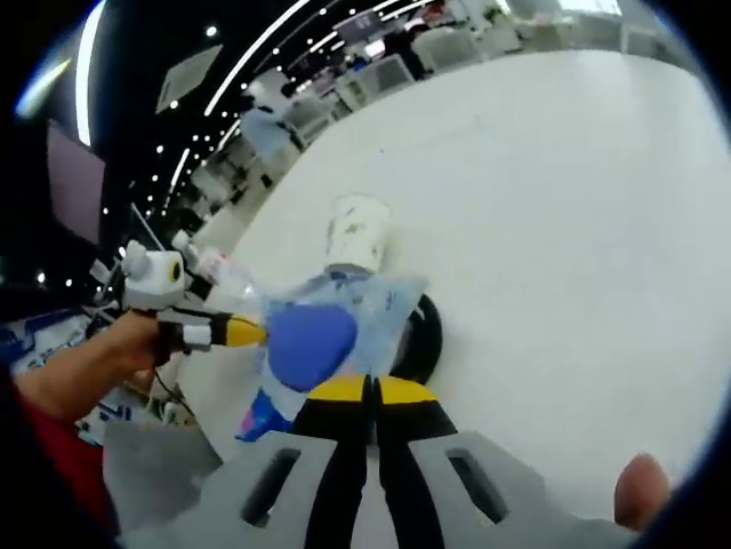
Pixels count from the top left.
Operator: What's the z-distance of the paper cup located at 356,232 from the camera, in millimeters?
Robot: 226 mm
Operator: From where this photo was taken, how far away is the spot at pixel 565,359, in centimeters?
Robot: 10.8 cm
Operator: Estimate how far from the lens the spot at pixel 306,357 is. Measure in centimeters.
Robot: 17.1 cm
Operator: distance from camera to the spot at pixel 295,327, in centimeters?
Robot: 19.7 cm
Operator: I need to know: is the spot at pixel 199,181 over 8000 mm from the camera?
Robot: no
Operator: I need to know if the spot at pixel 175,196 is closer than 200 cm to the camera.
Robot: no
